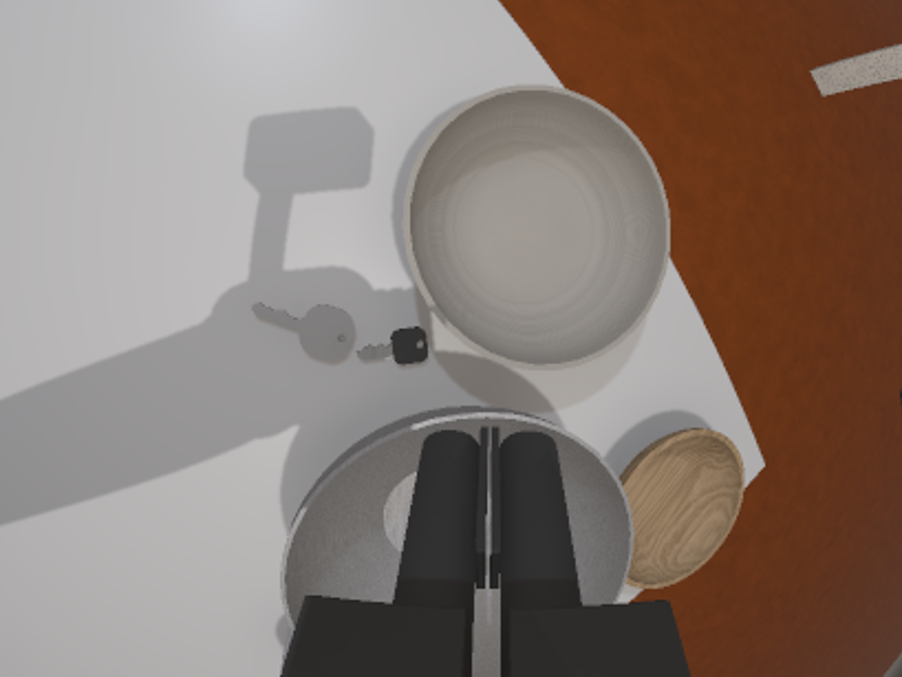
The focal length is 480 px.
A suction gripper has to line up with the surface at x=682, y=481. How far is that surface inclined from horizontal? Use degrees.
~1 degree
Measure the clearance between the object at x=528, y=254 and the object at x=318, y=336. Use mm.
~43 mm
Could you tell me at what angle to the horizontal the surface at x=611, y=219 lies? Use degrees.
~38 degrees
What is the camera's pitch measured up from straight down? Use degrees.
~14 degrees
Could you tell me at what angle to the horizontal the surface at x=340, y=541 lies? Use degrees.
~44 degrees
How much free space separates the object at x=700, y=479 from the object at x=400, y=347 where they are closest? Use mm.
~132 mm
